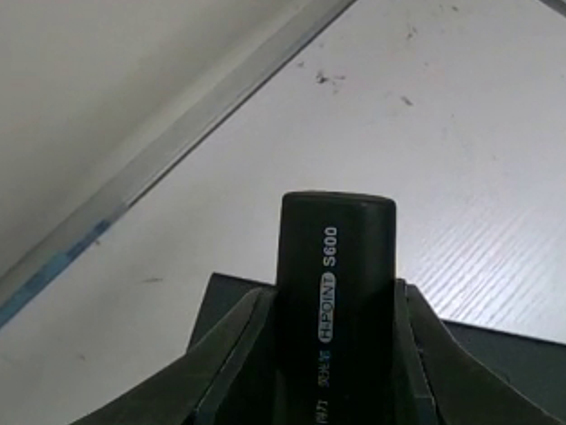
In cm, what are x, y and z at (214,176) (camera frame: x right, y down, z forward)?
(-3.3, -1.8, 35.8)

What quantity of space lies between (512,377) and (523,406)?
0.302ft

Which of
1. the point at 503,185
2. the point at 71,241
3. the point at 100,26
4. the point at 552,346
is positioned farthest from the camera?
the point at 71,241

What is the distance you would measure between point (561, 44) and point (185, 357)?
1.035 ft

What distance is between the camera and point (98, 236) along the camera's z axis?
358 millimetres

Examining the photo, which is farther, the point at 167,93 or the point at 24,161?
the point at 167,93

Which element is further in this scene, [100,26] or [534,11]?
[534,11]

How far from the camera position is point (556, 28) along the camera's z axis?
362 mm

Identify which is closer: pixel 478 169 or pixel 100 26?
pixel 100 26

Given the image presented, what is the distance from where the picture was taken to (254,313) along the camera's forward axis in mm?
128

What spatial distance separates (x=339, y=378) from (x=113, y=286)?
0.23 metres

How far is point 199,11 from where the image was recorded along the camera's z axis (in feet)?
1.14

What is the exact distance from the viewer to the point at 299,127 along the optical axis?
361mm

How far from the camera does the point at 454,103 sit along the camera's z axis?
13.91 inches

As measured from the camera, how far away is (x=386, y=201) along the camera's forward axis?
13.5 centimetres

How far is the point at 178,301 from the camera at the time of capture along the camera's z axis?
335mm

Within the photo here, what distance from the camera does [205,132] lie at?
0.37 metres

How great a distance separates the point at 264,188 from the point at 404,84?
0.09 meters

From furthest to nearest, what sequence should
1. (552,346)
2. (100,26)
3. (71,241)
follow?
(71,241) > (100,26) > (552,346)

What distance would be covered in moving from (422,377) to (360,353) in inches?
1.44

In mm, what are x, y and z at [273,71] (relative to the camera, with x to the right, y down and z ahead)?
(-4, -74, 381)

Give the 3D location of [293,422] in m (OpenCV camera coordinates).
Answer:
(0.002, 0.038, 0.131)

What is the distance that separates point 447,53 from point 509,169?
7.3 cm
